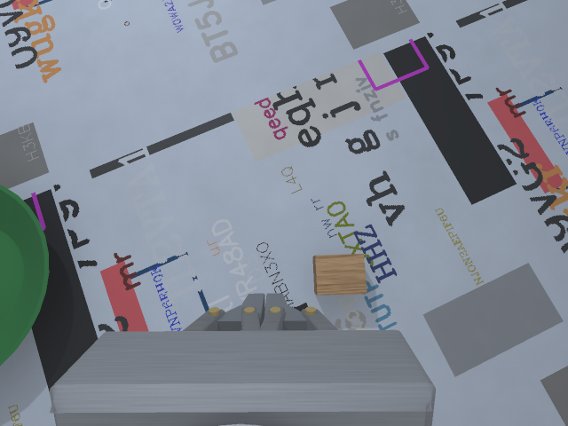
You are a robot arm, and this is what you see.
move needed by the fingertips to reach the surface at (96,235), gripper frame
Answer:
To touch the surface at (96,235), the robot must shift its gripper 13.1 cm to the left, 1.6 cm up and 8.1 cm forward.
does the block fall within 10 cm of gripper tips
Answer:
yes
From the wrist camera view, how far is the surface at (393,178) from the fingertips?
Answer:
Straight-line range from the fingertips to the surface at (393,178): 14.8 cm.
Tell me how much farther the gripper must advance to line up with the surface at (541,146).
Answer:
Looking down the gripper's axis, the fingertips are behind the surface at (541,146) by 11.0 cm.
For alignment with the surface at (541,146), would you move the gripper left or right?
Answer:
In this image, the surface at (541,146) sits on the gripper's right.
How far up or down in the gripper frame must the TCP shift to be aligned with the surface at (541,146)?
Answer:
To line the gripper up with the surface at (541,146) in its own frame, it must move 8.1 cm up.
